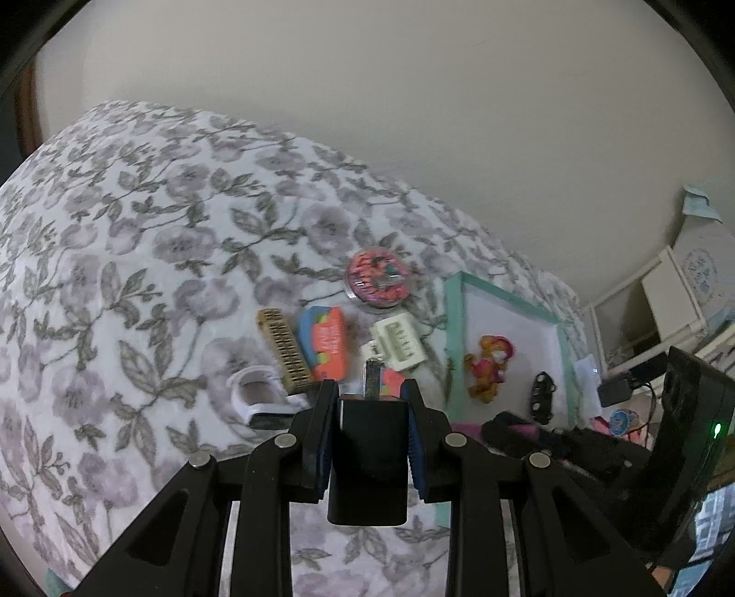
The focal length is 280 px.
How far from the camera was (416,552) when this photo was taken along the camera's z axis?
0.20 metres

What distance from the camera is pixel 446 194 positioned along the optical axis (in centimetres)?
45.2

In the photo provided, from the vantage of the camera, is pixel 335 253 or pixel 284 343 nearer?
pixel 284 343

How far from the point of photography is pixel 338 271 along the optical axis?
307 millimetres

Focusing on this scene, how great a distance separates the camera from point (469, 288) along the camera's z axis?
14.25 inches

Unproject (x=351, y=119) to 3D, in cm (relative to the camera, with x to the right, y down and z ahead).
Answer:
(-2.5, -32.2, 38.3)

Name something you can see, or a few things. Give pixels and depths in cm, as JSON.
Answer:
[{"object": "black charger", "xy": [368, 459], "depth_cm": 9.4}, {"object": "orange case", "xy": [391, 380], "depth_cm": 24.9}]

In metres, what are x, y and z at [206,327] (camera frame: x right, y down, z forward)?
(-0.145, 0.010, 0.226)

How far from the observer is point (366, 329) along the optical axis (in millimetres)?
288

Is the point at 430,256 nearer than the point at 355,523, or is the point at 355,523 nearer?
the point at 355,523

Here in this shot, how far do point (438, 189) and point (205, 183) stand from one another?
0.37 m

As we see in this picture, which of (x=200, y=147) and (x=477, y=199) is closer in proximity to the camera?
(x=200, y=147)

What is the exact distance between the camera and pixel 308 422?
3.56 inches

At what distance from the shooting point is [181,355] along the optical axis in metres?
0.21

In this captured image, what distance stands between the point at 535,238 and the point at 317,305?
0.46 m

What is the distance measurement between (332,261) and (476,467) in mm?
274

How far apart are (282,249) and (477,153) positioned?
350 millimetres

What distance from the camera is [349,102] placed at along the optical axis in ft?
1.18
